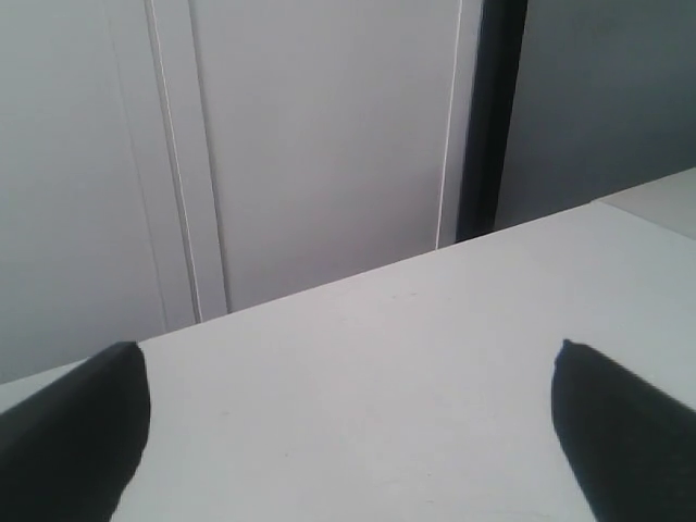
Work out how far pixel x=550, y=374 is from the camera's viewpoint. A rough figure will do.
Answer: approx. 0.53 metres
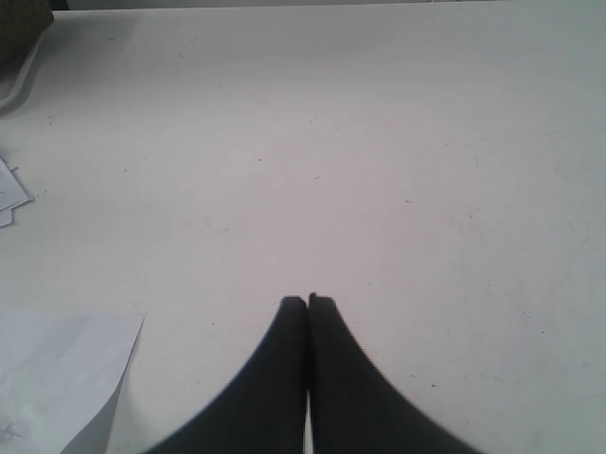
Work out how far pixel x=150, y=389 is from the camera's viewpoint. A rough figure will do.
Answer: approx. 0.25 metres
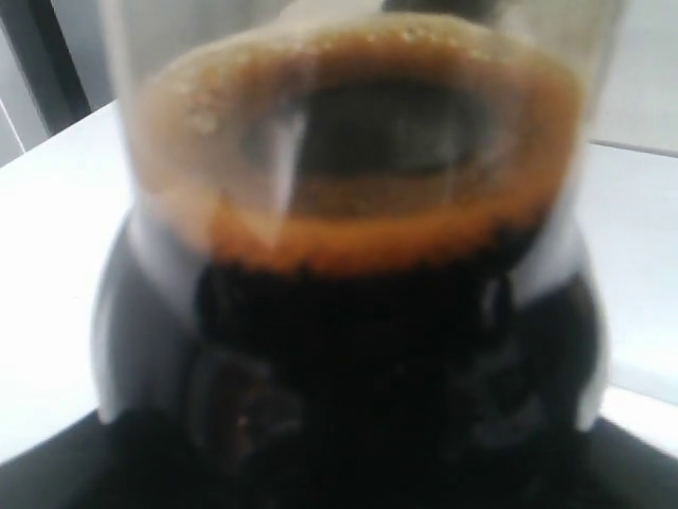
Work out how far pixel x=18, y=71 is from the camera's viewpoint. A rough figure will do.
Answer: approx. 0.96 metres
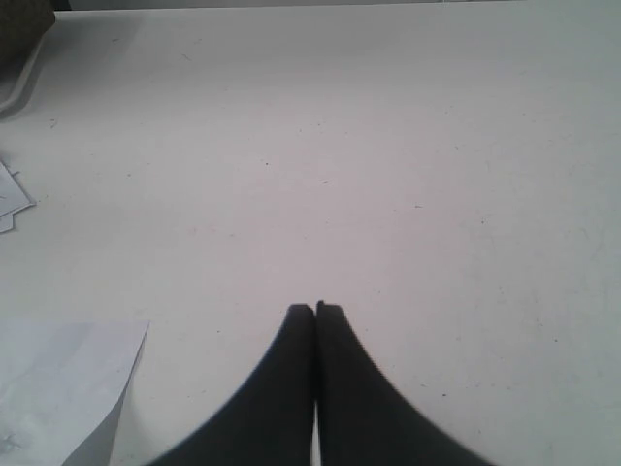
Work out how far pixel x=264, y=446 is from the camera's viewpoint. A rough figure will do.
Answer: approx. 0.06 metres
